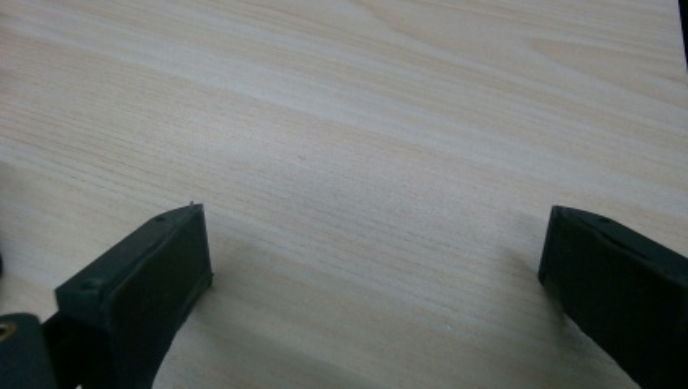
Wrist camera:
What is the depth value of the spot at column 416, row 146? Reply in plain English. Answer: I'd estimate 11.9 cm.
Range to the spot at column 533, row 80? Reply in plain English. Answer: 13.3 cm or so.
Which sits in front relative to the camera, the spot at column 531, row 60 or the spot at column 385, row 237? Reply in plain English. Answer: That would be the spot at column 385, row 237.
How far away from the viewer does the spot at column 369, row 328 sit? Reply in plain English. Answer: That's 9.2 cm.
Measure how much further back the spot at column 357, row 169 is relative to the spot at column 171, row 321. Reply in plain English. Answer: Something like 4.6 cm.
